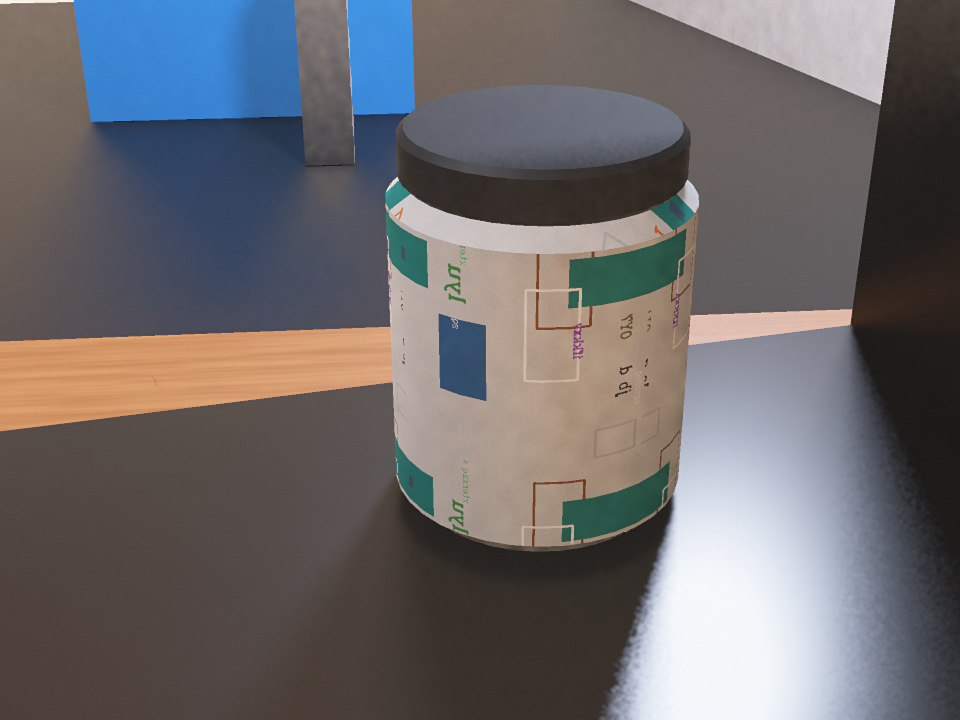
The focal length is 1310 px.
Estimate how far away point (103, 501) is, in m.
0.40
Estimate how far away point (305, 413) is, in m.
0.45
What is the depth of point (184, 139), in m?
3.21
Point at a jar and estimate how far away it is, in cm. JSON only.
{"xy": [540, 311], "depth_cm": 33.2}
